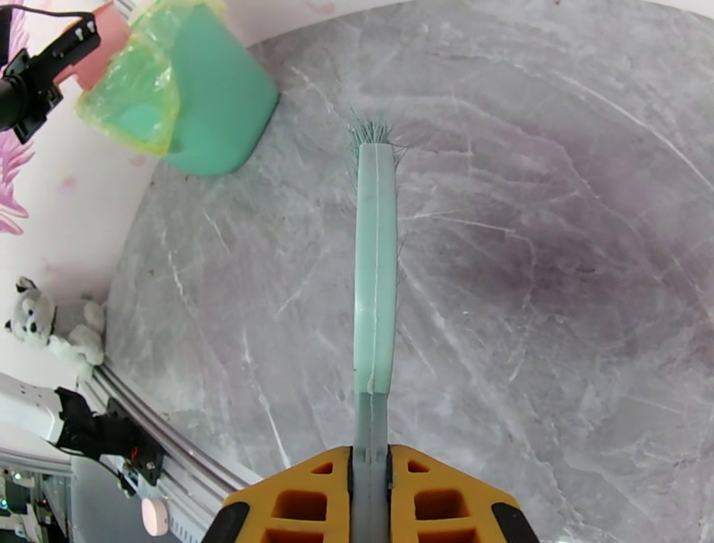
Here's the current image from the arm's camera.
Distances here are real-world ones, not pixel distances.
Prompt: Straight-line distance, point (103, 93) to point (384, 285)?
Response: 424 mm or so.

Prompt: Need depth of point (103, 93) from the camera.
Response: Its depth is about 301 mm.

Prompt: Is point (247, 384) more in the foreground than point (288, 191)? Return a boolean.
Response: true

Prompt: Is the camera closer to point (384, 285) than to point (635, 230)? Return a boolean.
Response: true

